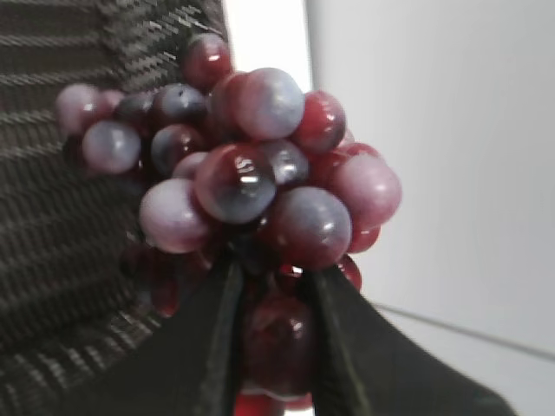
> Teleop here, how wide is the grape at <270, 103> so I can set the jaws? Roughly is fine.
I'd put it at 17 millimeters.
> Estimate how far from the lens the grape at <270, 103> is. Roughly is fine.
The depth is 106 millimeters.
